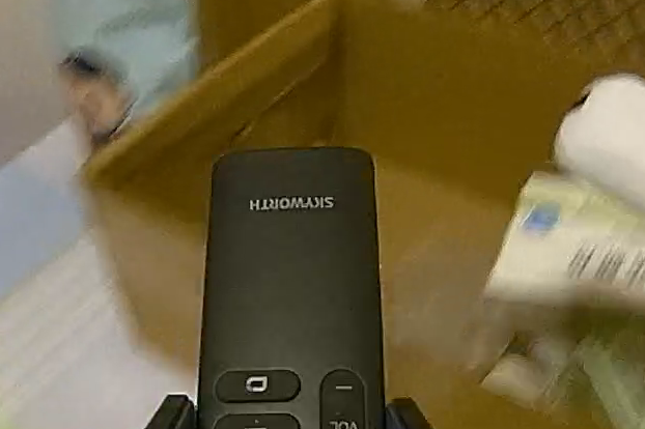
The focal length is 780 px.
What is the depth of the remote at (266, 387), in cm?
15.6
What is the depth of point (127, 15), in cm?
42.2
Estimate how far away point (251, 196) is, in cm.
17.8
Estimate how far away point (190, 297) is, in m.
0.340
